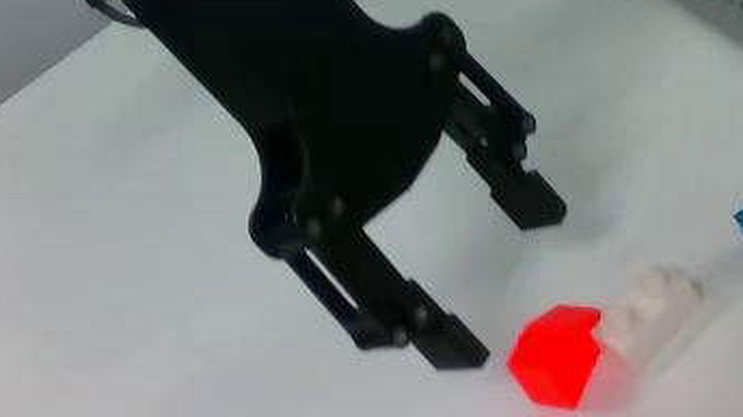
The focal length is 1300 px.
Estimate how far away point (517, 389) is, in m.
0.41
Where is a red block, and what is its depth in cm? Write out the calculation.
Location: (556, 353)
Edge pixels: (535, 402), (576, 307)
Apparent size = √((576 − 535)² + (402 − 307)²) = 103 px
Physical size ≈ 3.2 cm
Depth = focal length × physical size ÷ apparent size = 1300 × 3.2 ÷ 103 = 40.4 cm
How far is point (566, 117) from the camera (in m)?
0.50
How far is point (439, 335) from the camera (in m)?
0.39
